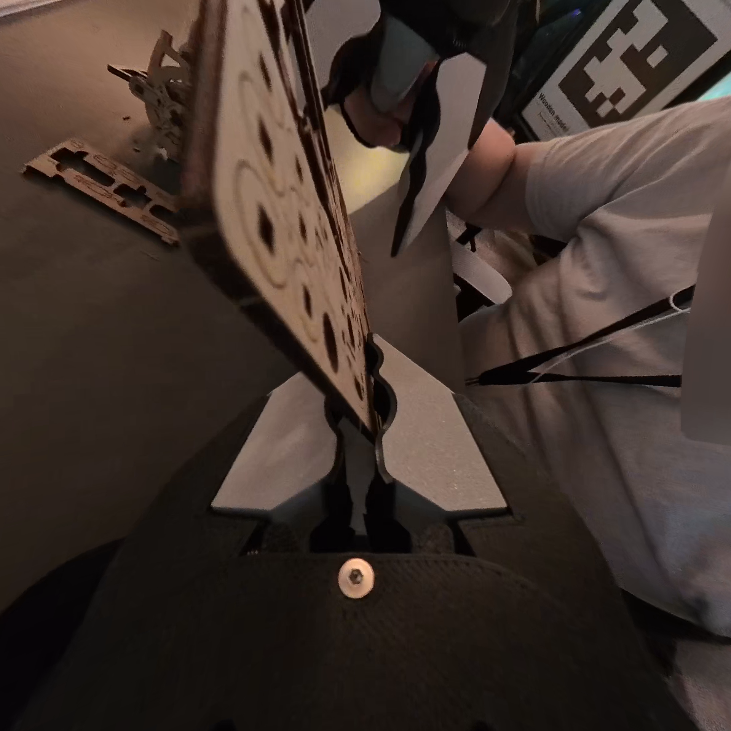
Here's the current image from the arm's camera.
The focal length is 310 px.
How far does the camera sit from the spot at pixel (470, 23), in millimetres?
148 millimetres

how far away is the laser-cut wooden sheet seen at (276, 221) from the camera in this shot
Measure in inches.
1.7 inches

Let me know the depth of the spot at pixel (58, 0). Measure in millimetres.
187 millimetres

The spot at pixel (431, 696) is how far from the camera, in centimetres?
3.9 centimetres

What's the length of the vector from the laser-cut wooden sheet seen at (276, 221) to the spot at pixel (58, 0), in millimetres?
303 millimetres

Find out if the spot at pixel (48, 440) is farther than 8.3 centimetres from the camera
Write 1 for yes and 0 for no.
1

